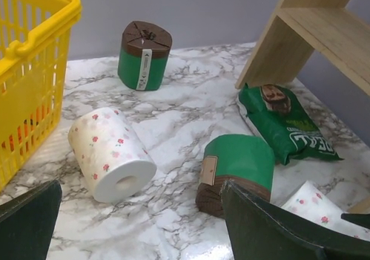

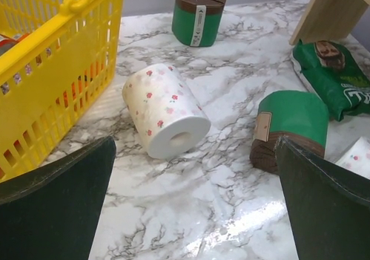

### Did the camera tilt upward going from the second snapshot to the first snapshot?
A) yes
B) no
A)

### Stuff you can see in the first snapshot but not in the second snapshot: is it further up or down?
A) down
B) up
B)

